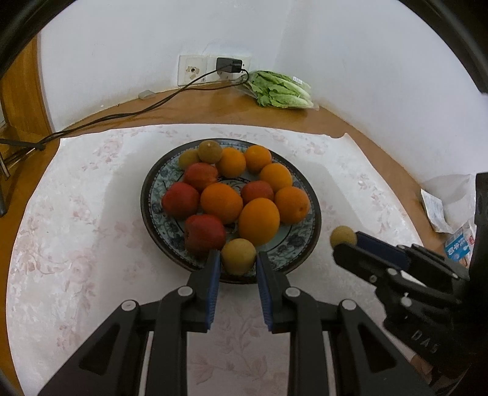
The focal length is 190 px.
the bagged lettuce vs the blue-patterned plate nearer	The blue-patterned plate
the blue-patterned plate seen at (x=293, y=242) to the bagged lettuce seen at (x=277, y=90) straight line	15.8 inches
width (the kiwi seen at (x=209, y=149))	0.9 inches
